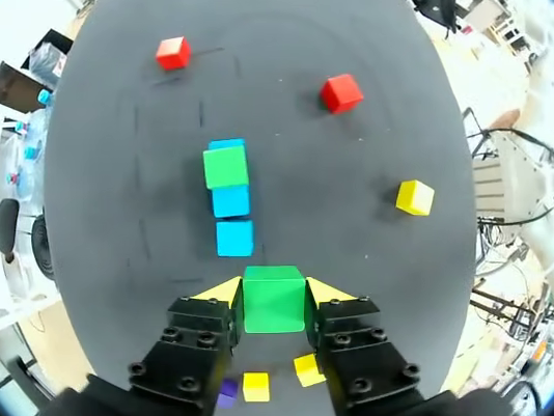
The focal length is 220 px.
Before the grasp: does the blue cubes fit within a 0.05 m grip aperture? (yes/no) Yes
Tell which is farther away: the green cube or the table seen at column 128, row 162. The table
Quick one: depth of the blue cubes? 0.19 m
